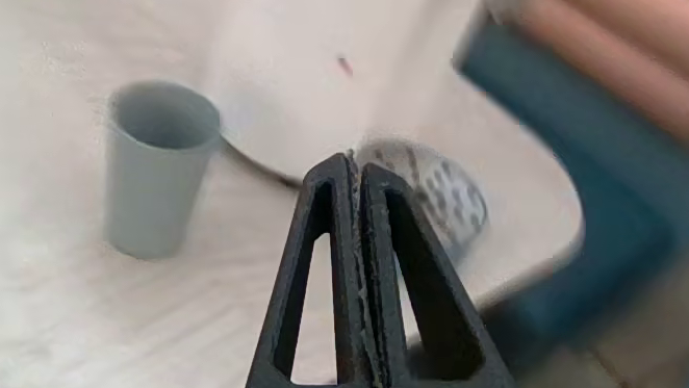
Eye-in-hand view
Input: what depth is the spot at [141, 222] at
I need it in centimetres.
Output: It's about 47.4 cm away.
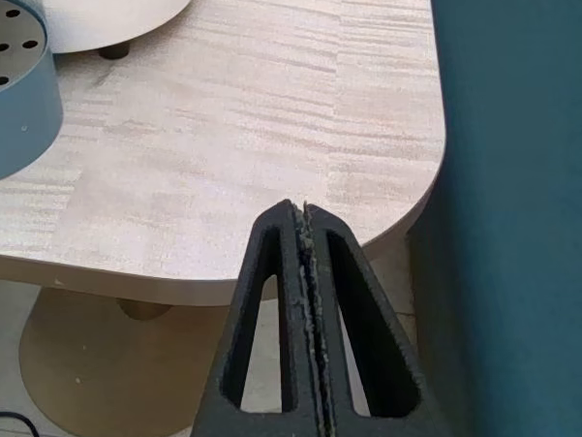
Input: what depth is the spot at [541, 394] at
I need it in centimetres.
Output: It's about 59.0 cm away.
